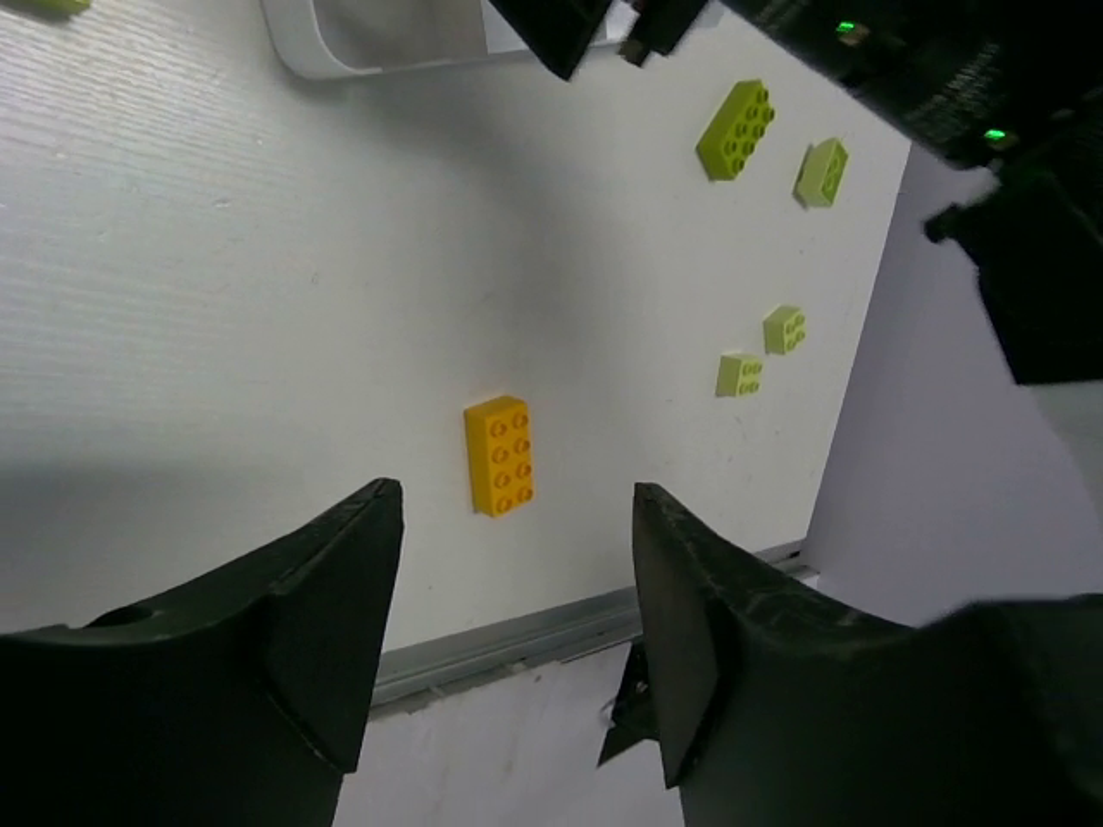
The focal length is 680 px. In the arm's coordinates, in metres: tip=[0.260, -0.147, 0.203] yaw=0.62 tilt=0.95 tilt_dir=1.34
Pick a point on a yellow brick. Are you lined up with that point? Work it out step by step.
Yellow brick: at (498, 455)
Going straight down, the gripper lands at: (194, 362)
Gap right in the picture ~ 0.144 m
Gap up in the picture ~ -0.074 m
Picture right, in the arm's axes = (cos(yaw), sin(yaw)) = (cos(0.62), sin(0.62)) = (0.814, 0.581)
Picture up, in the arm's axes = (-sin(yaw), cos(yaw)) = (-0.581, 0.814)
Move = gap right * picture right + gap up * picture up = 0.144 * (0.814, 0.581) + (-0.074) * (-0.581, 0.814) = (0.160, 0.023) m
Goal = tip + move = (0.260, -0.147) + (0.160, 0.023) = (0.420, -0.124) m
Distance to move = sqrt(0.160**2 + 0.023**2) = 0.162 m
Lined up (within 0.02 m)? 0.162 >= 0.02, so no
